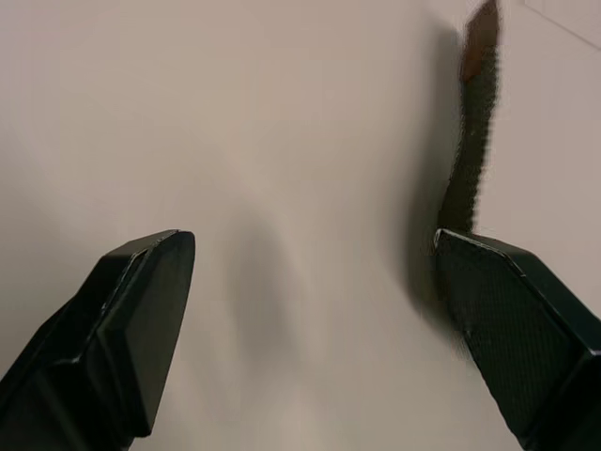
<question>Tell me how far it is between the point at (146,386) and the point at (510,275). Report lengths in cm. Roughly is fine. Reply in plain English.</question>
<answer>The estimated distance from the point at (510,275) to the point at (146,386) is 7 centimetres.</answer>
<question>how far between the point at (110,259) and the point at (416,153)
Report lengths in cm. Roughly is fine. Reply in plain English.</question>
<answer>The point at (110,259) and the point at (416,153) sit about 15 centimetres from each other.</answer>
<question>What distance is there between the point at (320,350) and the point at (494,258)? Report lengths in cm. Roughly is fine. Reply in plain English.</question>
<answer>From the point at (320,350) to the point at (494,258) it is 9 centimetres.</answer>
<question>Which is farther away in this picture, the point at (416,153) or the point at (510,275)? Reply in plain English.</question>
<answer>Between the point at (416,153) and the point at (510,275), the one lying at greater depth is the point at (416,153).</answer>
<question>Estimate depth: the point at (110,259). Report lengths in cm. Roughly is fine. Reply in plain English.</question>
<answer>Looking through the camera, the point at (110,259) is about 7 centimetres away.</answer>
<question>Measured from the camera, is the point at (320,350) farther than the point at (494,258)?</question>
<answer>yes</answer>
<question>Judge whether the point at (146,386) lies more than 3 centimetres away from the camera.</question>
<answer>yes</answer>
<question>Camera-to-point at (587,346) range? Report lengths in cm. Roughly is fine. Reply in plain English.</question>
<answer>Relative to the camera, the point at (587,346) sits at a depth of 5 centimetres.</answer>
